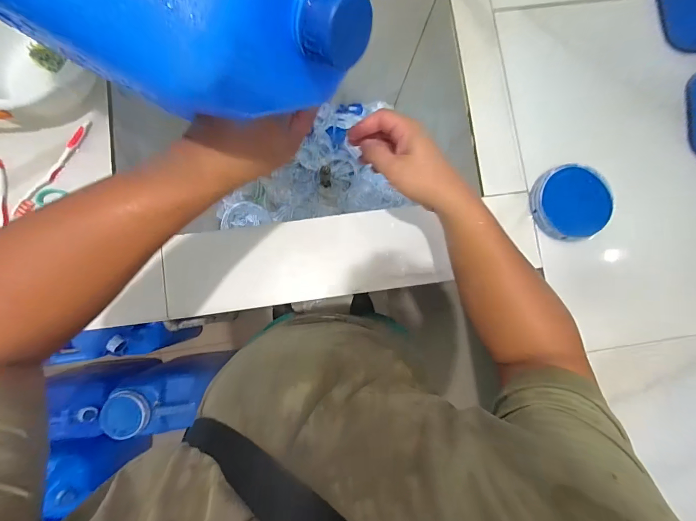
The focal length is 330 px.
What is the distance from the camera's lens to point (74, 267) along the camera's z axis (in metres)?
0.23

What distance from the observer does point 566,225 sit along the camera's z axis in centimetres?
53.5

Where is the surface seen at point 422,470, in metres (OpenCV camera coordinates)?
(0.049, 0.139, 0.217)

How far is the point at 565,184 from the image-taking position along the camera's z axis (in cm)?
53.1

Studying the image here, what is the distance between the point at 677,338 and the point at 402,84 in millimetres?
824

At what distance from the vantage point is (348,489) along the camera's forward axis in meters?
0.21

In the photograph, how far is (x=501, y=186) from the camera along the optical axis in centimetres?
54.9

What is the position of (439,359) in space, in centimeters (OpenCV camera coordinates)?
(35.9, 38.8, 128.3)

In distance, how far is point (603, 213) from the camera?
0.52m

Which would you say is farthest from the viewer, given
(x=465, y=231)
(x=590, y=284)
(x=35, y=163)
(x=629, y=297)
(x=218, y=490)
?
(x=590, y=284)

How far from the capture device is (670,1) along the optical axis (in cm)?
57.0

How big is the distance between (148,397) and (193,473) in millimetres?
898

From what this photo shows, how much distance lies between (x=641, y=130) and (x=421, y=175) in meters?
0.64

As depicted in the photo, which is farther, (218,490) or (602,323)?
(602,323)

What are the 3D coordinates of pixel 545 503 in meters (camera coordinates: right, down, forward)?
(0.115, 0.142, 0.192)

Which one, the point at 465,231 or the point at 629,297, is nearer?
the point at 465,231

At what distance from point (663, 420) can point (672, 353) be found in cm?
15.7

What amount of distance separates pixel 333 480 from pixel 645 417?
0.85 metres

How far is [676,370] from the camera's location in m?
0.65

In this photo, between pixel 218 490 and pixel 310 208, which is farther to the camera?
pixel 310 208

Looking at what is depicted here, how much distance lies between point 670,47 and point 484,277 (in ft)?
2.08

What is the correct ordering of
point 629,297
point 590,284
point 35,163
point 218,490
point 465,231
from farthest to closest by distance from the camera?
point 590,284 > point 629,297 > point 35,163 > point 465,231 > point 218,490

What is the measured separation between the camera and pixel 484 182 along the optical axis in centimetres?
54.9
